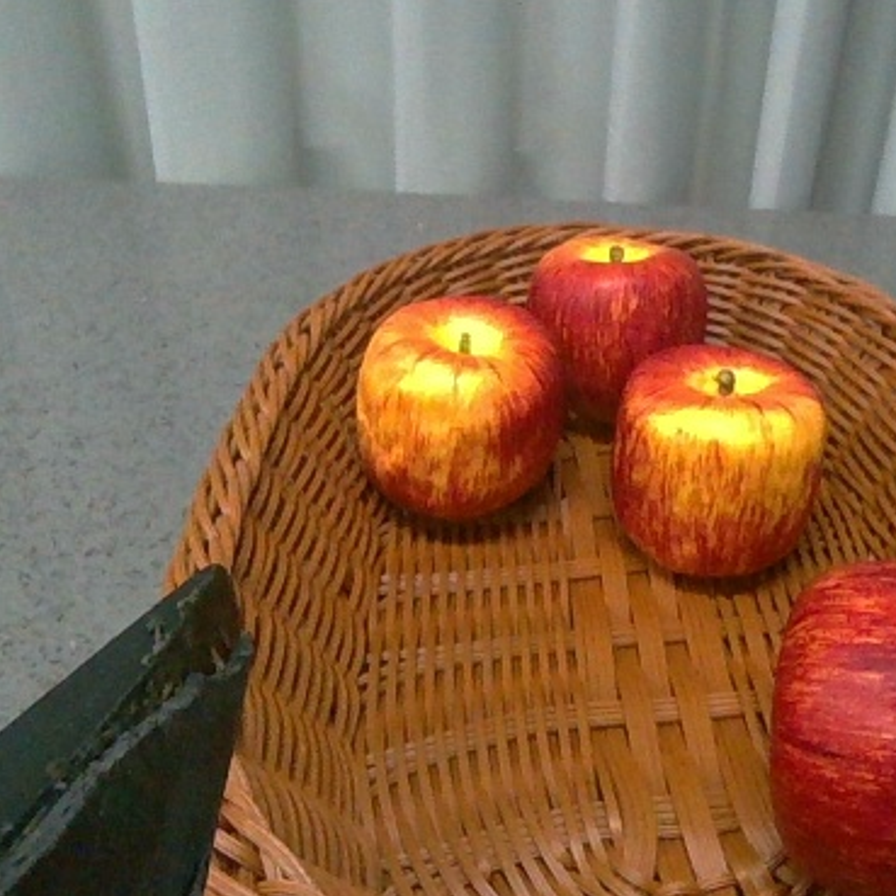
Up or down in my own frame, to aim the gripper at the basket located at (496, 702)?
Down
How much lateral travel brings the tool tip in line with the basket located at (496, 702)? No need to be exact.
Left: 2 cm
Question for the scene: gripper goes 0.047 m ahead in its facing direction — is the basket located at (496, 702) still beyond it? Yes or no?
Yes
